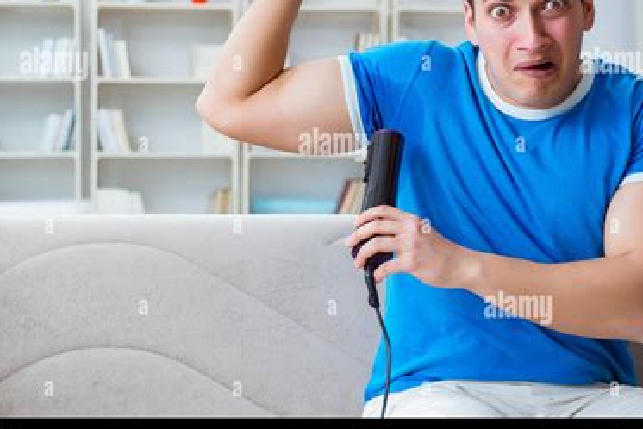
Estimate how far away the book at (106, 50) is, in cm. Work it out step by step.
Opposite edges: (103, 28), (109, 78)
Actual size ≈ 22.1 cm
Apparent size = √((109 − 103)² + (78 − 28)²) = 50 px
Focal length ≈ 1020 px
Distance from the camera = focal length × actual size / apparent size = 1020 × 22.1 / 50 = 450.8 cm
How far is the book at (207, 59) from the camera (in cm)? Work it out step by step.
Opposite edges: (203, 43), (203, 80)
Actual size ≈ 17.1 cm
Apparent size = 80 − 43 = 37 px
Distance from the camera = focal length × actual size / apparent size = 1020 × 17.1 / 37 = 471.4 cm
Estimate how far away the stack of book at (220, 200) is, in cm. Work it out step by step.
Opposite edges: (222, 187), (222, 214)
Actual size ≈ 12.1 cm
Apparent size = 214 − 187 = 27 px
Distance from the camera = focal length × actual size / apparent size = 1020 × 12.1 / 27 = 457.1 cm
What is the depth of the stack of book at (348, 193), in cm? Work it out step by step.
Opposite edges: (354, 177), (347, 214)
Actual size ≈ 17.3 cm
Apparent size = √((354 − 347)² + (214 − 177)²) = 38 px
Distance from the camera = focal length × actual size / apparent size = 1020 × 17.3 / 38 = 464.4 cm
